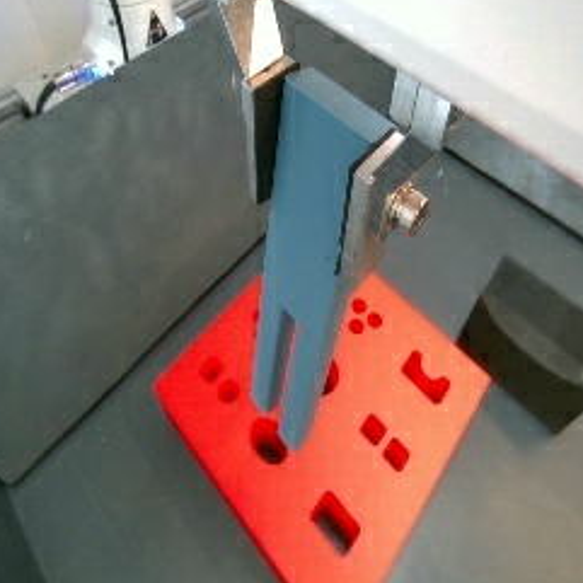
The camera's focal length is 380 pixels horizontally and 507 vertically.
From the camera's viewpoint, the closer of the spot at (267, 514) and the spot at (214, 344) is the spot at (267, 514).
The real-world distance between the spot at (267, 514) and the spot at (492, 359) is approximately 10.3 inches.
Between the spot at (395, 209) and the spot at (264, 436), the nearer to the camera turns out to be the spot at (395, 209).
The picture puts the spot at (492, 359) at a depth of 15.6 inches.
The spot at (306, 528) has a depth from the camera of 11.6 inches.
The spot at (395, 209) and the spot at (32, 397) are 14.6 inches apart.
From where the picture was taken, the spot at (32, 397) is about 13.6 inches away.
